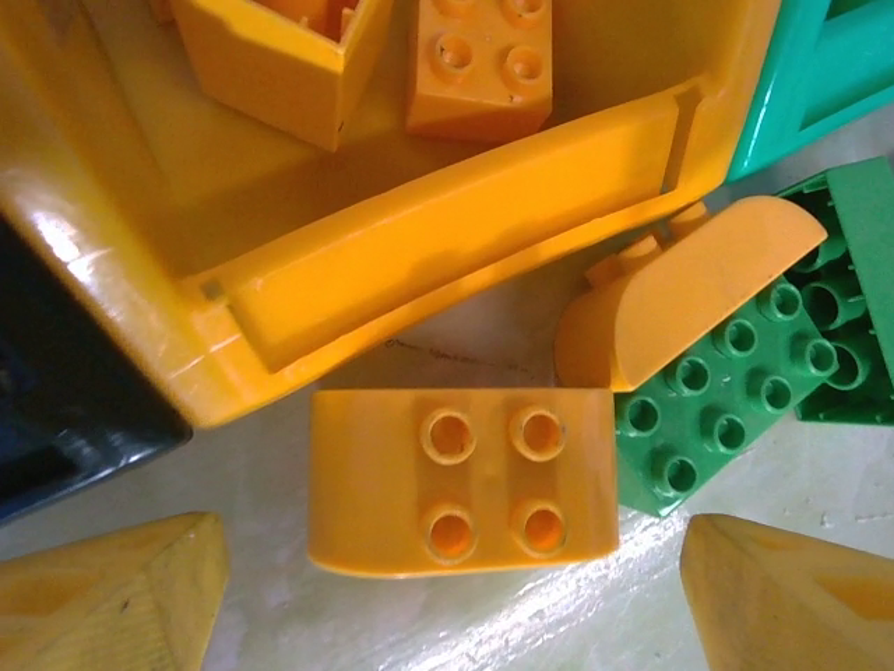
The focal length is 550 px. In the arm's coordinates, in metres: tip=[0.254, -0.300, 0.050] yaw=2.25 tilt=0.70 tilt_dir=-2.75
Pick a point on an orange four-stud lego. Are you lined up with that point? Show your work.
Orange four-stud lego: at (461, 482)
Spot straight below the gripper: (453, 506)
Offset right in the picture ≈ 0.000 m
Offset up in the picture ≈ 0.004 m
Picture right, in the arm's axes = (cos(yaw), sin(yaw)) = (cos(2.25), sin(2.25)) = (-0.628, 0.778)
Picture up, in the arm's axes = (-sin(yaw), cos(yaw)) = (-0.778, -0.628)
Move = offset right × picture right + offset up × picture up = 0.000 × (-0.628, 0.778) + 0.004 × (-0.778, -0.628) = (-0.003, -0.003) m
Target = tip + move = (0.254, -0.300) + (-0.003, -0.003) = (0.251, -0.303) m
Length of the move = √((-0.003)² + (-0.003)²) = 0.004 m
Lined up (within 0.02 m)? 0.004 < 0.02, so yes
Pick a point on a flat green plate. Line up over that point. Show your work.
Flat green plate: at (713, 406)
Spot straight below the gripper: (453, 506)
Offset right in the picture ≈ 0.066 m
Offset up in the picture ≈ 0.019 m
Picture right, in the arm's axes = (cos(yaw), sin(yaw)) = (cos(2.25), sin(2.25)) = (-0.628, 0.778)
Picture up, in the arm's axes = (-sin(yaw), cos(yaw)) = (-0.778, -0.628)
Move = offset right × picture right + offset up × picture up = 0.066 × (-0.628, 0.778) + 0.019 × (-0.778, -0.628) = (-0.056, 0.039) m
Target = tip + move = (0.254, -0.300) + (-0.056, 0.039) = (0.198, -0.261) m
Length of the move = √((-0.056)² + 0.039²) = 0.068 m
Already lined up (within 0.02 m)? 0.068 ≥ 0.02, so no
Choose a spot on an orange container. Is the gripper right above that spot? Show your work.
Orange container: at (461, 267)
Spot straight below the gripper: (453, 506)
Offset right in the picture ≈ 0.001 m
Offset up in the picture ≈ 0.043 m
Picture right, in the arm's axes = (cos(yaw), sin(yaw)) = (cos(2.25), sin(2.25)) = (-0.628, 0.778)
Picture up, in the arm's axes = (-sin(yaw), cos(yaw)) = (-0.778, -0.628)
Move = offset right × picture right + offset up × picture up = 0.001 × (-0.628, 0.778) + 0.043 × (-0.778, -0.628) = (-0.034, -0.026) m
Target = tip + move = (0.254, -0.300) + (-0.034, -0.026) = (0.220, -0.326) m
Length of the move = √((-0.034)² + (-0.026)²) = 0.043 m
Lined up (within 0.02 m)? 0.043 ≥ 0.02, so no
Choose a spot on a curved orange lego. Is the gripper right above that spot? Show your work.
Curved orange lego: at (685, 287)
Spot straight below the gripper: (453, 506)
Offset right in the picture ≈ 0.051 m
Offset up in the picture ≈ 0.042 m
Picture right, in the arm's axes = (cos(yaw), sin(yaw)) = (cos(2.25), sin(2.25)) = (-0.628, 0.778)
Picture up, in the arm's axes = (-sin(yaw), cos(yaw)) = (-0.778, -0.628)
Move = offset right × picture right + offset up × picture up = 0.051 × (-0.628, 0.778) + 0.042 × (-0.778, -0.628) = (-0.065, 0.013) m
Target = tip + move = (0.254, -0.300) + (-0.065, 0.013) = (0.189, -0.287) m
Length of the move = √((-0.065)² + 0.013²) = 0.066 m
Lined up (within 0.02 m)? 0.066 ≥ 0.02, so no
